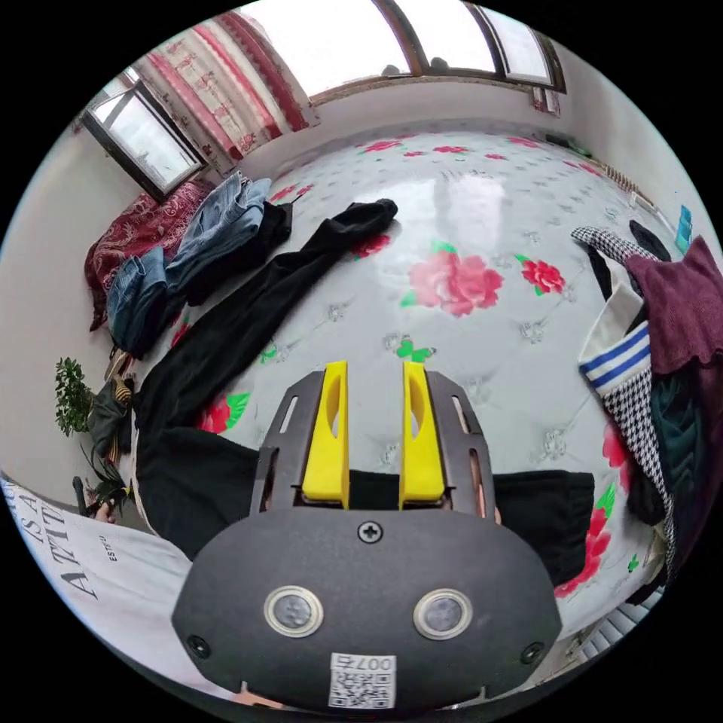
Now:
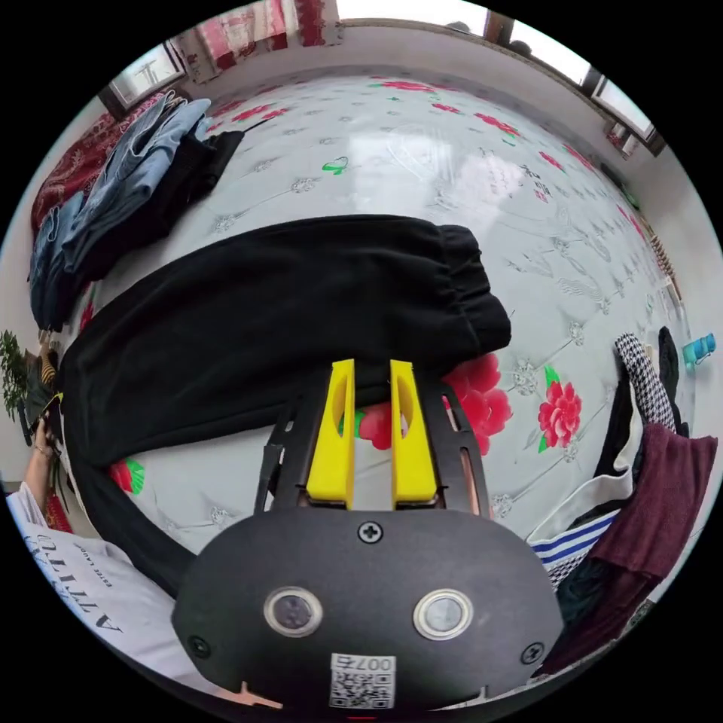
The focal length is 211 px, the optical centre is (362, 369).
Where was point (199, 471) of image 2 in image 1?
[311, 364]
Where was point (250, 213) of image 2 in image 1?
hidden
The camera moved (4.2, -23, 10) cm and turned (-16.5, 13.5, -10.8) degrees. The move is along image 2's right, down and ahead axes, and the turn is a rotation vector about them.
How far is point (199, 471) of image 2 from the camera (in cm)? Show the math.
In image 1: (311, 364)
Lens distortion: too large to triangulate
Depth ≈ 17.8 cm
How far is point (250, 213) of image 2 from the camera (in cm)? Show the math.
In image 1: hidden, so can't triangulate
Depth ≈ 21.8 cm
